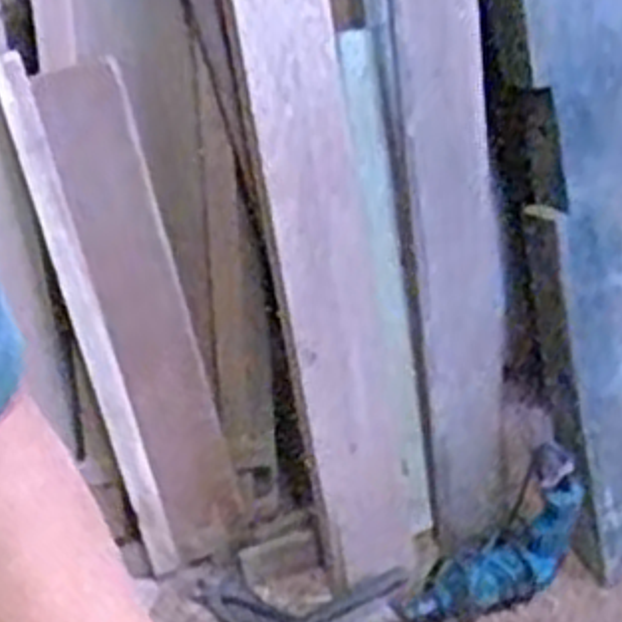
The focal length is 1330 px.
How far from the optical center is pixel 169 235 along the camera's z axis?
5.239ft

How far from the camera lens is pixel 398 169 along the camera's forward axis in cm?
159.8

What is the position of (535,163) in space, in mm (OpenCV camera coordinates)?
(265, -173, 1582)

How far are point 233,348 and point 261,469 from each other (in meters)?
0.16

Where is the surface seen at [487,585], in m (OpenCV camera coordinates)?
(0.219, 0.339, 1.637)

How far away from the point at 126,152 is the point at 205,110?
108 millimetres

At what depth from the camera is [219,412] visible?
1672 millimetres

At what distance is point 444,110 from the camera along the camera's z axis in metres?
1.51

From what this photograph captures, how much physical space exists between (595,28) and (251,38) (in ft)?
1.34

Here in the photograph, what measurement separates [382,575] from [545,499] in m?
0.22

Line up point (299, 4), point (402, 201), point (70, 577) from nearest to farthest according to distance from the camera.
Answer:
point (70, 577), point (299, 4), point (402, 201)

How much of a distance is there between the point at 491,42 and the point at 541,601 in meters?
0.71

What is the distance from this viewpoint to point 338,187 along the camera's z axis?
148.8 cm

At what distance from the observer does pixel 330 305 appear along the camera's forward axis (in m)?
1.51

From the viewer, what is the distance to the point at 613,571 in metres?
1.71

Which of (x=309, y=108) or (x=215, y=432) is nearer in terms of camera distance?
(x=309, y=108)

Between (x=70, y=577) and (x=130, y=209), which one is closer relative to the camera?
(x=70, y=577)

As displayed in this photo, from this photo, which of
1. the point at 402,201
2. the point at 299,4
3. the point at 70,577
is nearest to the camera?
the point at 70,577

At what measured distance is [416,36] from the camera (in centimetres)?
148.1

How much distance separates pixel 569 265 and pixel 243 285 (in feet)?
1.29

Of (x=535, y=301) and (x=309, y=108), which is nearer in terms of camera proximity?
(x=309, y=108)

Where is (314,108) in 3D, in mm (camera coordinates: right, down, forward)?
(4, -221, 1473)

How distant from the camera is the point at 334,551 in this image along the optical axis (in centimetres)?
166.0
